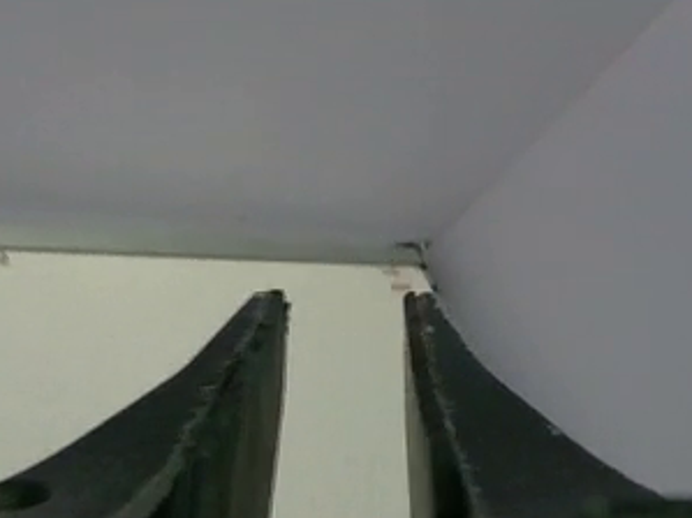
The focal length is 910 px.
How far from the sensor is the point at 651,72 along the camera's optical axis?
2.722 ft

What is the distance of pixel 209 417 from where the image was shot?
3.75 inches

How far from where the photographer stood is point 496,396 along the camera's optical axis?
10.1 cm

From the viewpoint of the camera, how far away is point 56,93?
59.4 centimetres

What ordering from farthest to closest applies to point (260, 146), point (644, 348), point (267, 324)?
point (644, 348) > point (260, 146) > point (267, 324)

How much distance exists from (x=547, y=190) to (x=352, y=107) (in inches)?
10.60

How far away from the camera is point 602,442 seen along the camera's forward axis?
0.85 meters

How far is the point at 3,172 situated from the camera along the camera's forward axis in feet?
2.08

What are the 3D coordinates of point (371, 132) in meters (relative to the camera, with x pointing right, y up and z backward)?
(0.023, 0.111, -0.786)

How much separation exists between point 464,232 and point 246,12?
452mm

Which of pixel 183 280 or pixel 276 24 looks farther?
pixel 183 280

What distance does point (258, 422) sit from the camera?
0.383 ft

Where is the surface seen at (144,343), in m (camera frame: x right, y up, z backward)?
(-0.146, -0.060, -0.680)

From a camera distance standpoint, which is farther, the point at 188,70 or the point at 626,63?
the point at 626,63

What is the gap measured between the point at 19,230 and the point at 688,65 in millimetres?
591

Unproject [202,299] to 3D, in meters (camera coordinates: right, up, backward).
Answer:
(-0.114, -0.031, -0.741)

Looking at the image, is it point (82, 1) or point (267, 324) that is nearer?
point (267, 324)

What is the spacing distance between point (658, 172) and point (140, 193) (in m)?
0.47

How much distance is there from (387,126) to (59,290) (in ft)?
0.99

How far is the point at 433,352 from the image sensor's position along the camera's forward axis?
0.12m

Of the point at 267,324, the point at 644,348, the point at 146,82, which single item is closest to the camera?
the point at 267,324

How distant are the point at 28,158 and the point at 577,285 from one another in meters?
0.52

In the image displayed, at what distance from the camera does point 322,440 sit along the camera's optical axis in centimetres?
72.3
